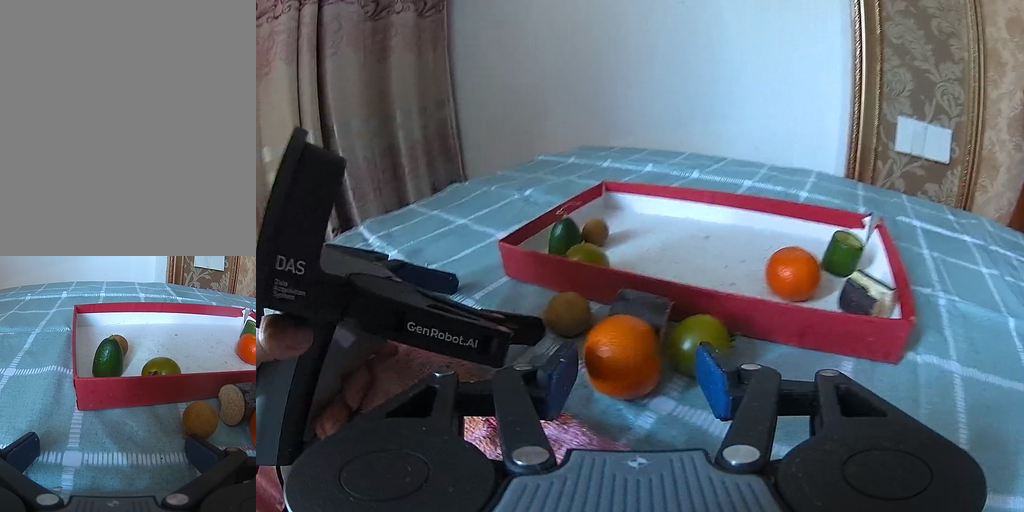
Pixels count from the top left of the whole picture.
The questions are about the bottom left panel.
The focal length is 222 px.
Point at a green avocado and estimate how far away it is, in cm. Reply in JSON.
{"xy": [108, 358], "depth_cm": 20.1}
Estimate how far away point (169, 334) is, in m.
0.30
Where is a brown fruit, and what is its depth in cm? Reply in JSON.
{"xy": [200, 421], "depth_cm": 14.9}
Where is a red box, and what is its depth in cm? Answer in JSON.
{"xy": [148, 393], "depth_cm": 17.6}
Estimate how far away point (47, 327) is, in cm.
32.6
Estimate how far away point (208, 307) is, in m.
0.34
